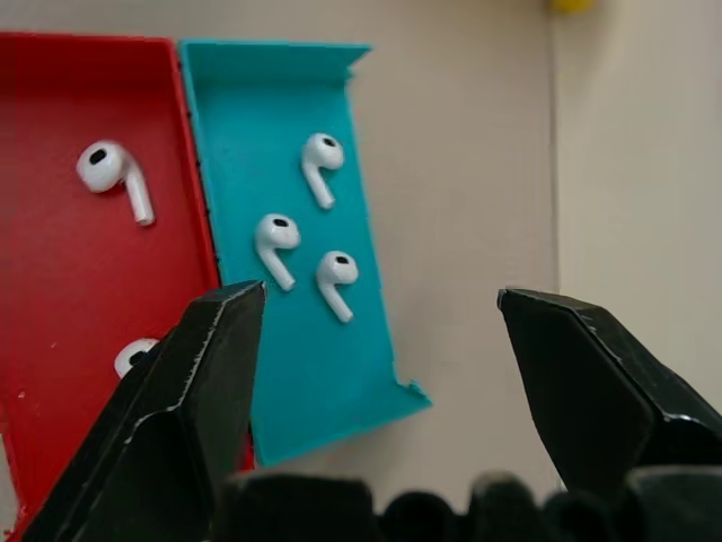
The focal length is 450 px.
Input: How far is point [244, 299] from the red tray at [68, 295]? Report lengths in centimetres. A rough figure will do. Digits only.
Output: 10
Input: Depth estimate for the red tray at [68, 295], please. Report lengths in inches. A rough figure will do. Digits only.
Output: 6
